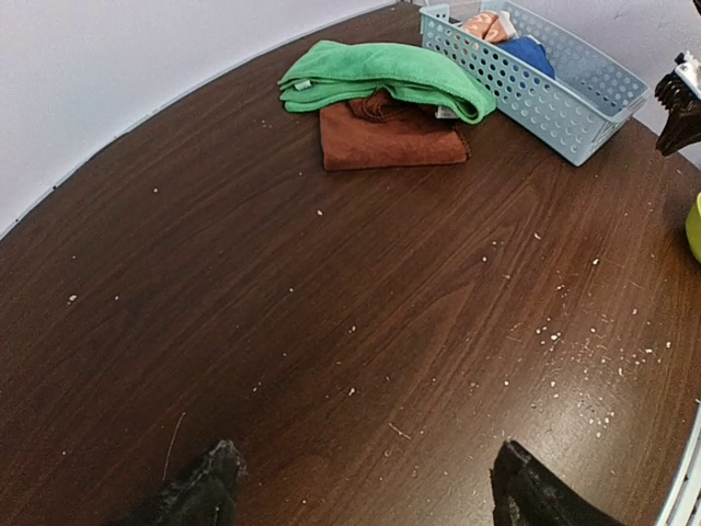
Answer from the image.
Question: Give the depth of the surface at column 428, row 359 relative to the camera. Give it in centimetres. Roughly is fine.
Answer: 27 centimetres.

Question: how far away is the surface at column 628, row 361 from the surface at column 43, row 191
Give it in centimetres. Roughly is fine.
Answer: 68 centimetres.

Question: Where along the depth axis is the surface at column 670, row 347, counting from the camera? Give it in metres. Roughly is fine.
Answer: 0.27 metres.

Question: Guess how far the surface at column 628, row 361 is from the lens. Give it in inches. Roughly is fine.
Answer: 10 inches.

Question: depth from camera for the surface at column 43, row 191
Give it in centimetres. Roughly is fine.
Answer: 35 centimetres.

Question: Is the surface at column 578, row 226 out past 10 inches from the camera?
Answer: Yes.

